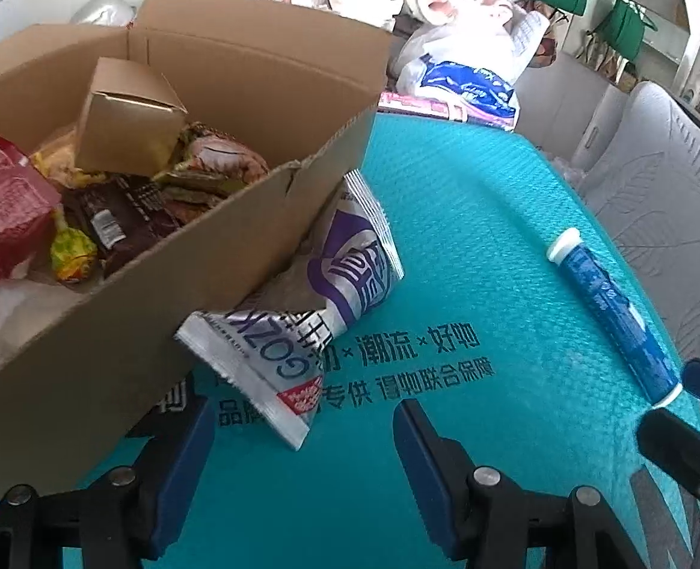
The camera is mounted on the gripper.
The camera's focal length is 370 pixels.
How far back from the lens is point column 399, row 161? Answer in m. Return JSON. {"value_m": 0.291}
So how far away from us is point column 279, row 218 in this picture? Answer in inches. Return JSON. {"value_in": 5.1}
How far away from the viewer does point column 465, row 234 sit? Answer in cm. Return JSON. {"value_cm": 24.9}
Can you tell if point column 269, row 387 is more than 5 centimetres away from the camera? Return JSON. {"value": true}
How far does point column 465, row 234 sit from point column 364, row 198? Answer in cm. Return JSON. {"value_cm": 10.3}
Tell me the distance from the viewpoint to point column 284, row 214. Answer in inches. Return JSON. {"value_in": 5.2}
